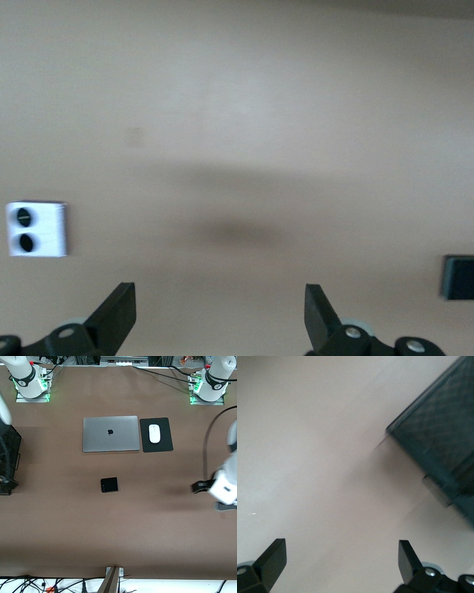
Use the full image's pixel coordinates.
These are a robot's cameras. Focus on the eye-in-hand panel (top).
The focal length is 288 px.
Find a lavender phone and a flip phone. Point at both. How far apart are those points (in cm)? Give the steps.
Lavender phone: pixel (37, 229), depth ≈ 43.0 cm
Flip phone: pixel (459, 276), depth ≈ 45.7 cm
Difference across the image ≈ 66.4 cm
Depth difference = 45.7 − 43.0 = 2.7 cm
Straight-line distance = √(difference across the image² + depth difference²) = √(66.4² + 2.7²) = 66.5 cm
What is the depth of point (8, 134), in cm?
42.2
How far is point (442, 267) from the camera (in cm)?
46.1
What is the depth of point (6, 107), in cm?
41.5
